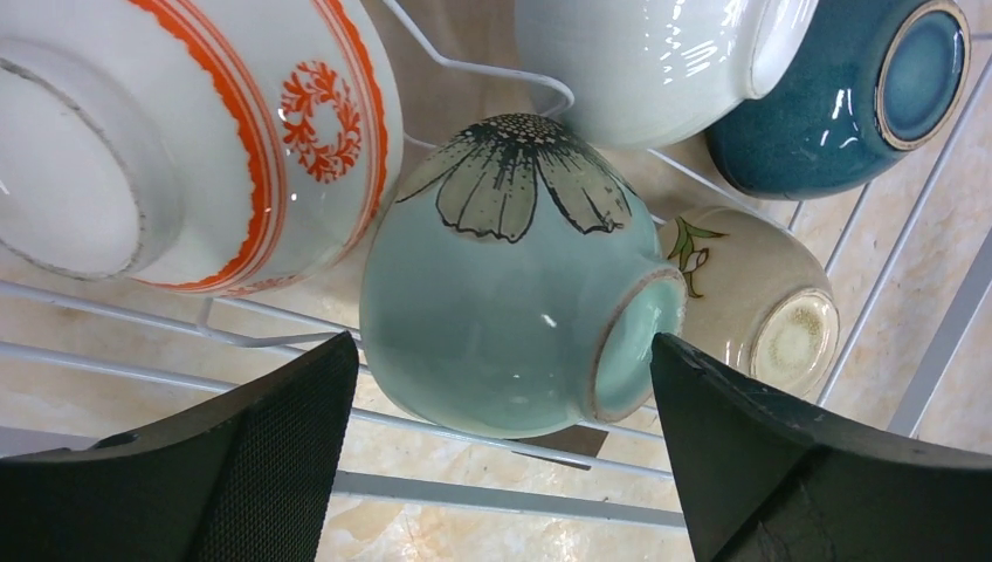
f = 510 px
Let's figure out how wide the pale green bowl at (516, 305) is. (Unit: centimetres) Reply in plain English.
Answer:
To fit around the pale green bowl at (516, 305), the fingers should spread 8.5cm.
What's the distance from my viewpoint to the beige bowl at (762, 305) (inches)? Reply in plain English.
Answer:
The depth of the beige bowl at (762, 305) is 8.8in.
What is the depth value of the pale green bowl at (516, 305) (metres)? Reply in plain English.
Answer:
The pale green bowl at (516, 305) has a depth from the camera of 0.128m.
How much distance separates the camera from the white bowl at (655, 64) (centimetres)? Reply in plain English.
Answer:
In this image, the depth of the white bowl at (655, 64) is roughly 15.1cm.
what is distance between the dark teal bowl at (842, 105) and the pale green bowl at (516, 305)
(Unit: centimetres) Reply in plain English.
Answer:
In the real scene, the dark teal bowl at (842, 105) and the pale green bowl at (516, 305) are separated by 18.2cm, point to point.
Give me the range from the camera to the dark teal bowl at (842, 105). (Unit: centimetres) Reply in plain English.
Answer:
The camera is separated from the dark teal bowl at (842, 105) by 21.2cm.
